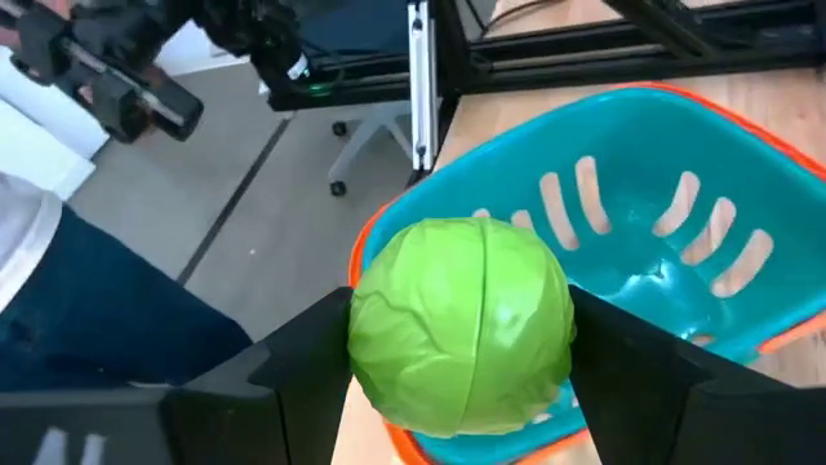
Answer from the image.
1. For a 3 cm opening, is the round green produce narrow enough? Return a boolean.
False
